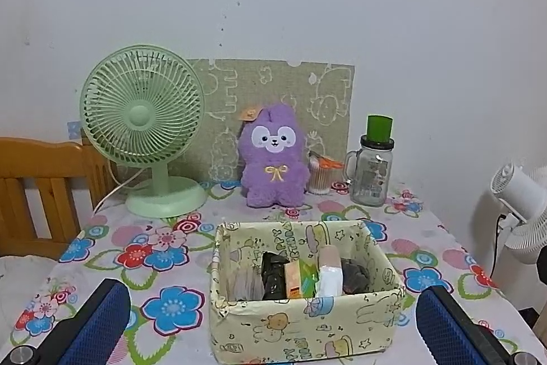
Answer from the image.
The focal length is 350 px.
Starting at the purple plush toy in the picture, which horizontal direction leads toward the green lid, left or right?
(a) left
(b) right

b

Suppose the purple plush toy and the green lid switched positions. On which side of the green lid would the purple plush toy then be, right or left?
(a) left
(b) right

b

In 'from the camera, the white floor fan at (x=546, y=200) is on the ___ of the green desk fan at (x=141, y=99)', which option is correct, left or right?
(a) left
(b) right

b

Which is horizontally closer to the image's right edge, the green desk fan at (x=141, y=99) or the white floor fan at (x=546, y=200)?
(a) the white floor fan
(b) the green desk fan

a

